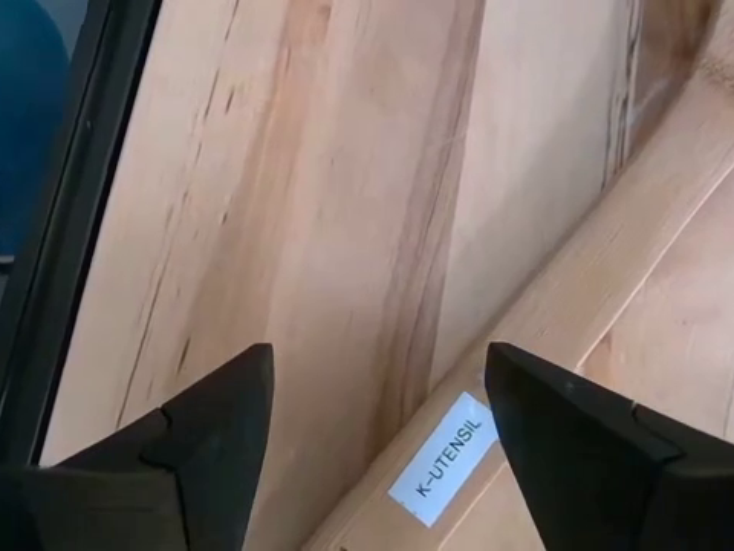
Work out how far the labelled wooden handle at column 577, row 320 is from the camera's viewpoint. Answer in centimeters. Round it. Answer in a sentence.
Seen from the camera, the labelled wooden handle at column 577, row 320 lies at a depth of 13 centimeters.

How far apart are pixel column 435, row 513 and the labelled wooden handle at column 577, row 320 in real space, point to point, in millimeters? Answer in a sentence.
The straight-line distance between pixel column 435, row 513 and the labelled wooden handle at column 577, row 320 is 61 millimeters.

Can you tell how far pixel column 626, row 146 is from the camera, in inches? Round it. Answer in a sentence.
The distance from the camera to pixel column 626, row 146 is 5 inches.

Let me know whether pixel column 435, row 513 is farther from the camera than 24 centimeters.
no

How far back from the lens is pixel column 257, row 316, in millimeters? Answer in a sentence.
In this image, the depth of pixel column 257, row 316 is roughly 131 millimeters.

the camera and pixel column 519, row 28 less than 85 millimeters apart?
no

